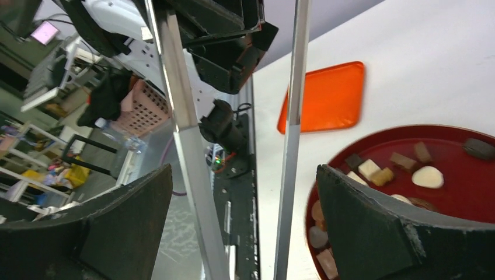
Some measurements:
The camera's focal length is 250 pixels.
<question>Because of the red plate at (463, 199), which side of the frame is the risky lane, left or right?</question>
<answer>Right</answer>
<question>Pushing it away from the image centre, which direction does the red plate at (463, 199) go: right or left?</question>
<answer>Right</answer>
